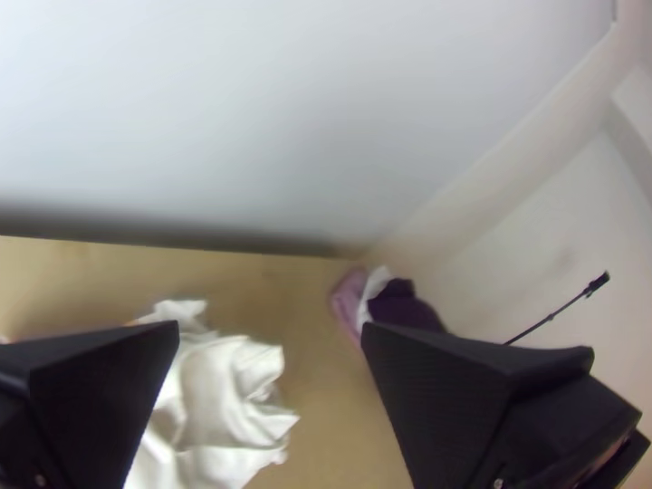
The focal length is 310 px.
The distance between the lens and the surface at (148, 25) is 23.2 cm.
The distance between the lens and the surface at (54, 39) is 17.5 cm.
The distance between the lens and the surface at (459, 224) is 128.7 cm.
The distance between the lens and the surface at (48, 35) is 16.7 cm.
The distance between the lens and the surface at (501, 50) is 48.1 cm.
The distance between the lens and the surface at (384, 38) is 38.5 cm.
